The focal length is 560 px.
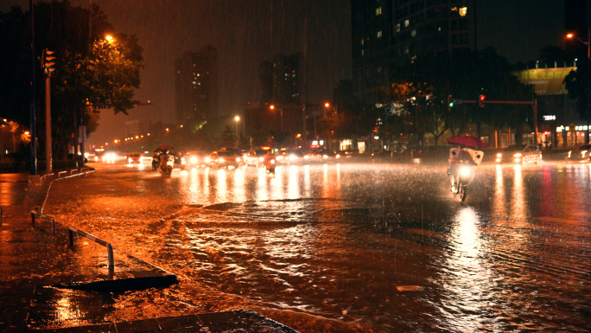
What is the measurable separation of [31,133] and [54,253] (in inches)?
932

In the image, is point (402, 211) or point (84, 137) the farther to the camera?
point (84, 137)

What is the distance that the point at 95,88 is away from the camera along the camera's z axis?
4397 centimetres

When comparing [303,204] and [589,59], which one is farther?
[589,59]

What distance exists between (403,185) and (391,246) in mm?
14859

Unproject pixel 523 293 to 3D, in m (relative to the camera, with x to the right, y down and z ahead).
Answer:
(2.60, 1.45, 6.40)

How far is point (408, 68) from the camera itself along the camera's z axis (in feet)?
230

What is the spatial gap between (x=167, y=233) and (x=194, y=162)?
4702 cm

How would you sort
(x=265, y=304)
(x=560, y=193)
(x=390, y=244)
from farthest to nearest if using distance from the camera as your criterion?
(x=560, y=193)
(x=390, y=244)
(x=265, y=304)

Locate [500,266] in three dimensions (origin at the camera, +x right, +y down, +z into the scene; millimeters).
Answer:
(2855, 1395, 7801)

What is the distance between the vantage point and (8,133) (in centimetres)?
7500

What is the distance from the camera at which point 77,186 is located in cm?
2634

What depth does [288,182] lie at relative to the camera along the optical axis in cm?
2736

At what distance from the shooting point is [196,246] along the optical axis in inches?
381

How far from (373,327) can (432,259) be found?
11.0ft

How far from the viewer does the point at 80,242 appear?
977 cm

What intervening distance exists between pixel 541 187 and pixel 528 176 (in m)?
6.99

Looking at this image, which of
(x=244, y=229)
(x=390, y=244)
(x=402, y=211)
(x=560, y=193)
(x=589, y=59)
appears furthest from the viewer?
(x=589, y=59)

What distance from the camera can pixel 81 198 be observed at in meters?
19.7

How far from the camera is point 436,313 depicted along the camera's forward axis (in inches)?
223

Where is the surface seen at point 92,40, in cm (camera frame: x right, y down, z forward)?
(-1536, -956, 4250)

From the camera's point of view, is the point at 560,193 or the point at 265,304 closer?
the point at 265,304

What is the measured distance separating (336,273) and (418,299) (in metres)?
1.55
